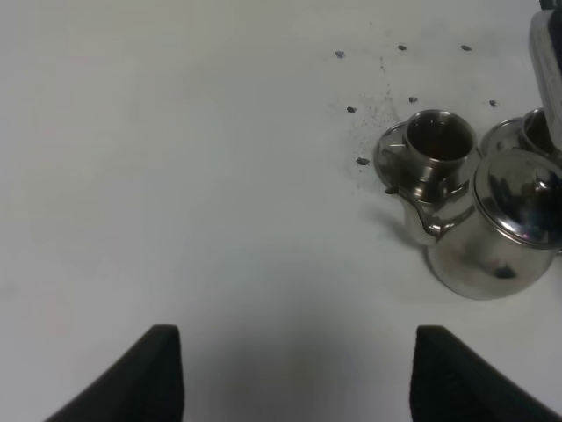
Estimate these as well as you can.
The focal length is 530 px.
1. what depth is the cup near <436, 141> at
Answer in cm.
44.7
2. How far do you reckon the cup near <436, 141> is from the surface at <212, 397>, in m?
0.270
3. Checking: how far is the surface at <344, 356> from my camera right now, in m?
0.354
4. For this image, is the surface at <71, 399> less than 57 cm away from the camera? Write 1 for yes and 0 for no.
1
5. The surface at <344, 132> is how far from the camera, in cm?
48.2
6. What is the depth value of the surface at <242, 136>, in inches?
18.6
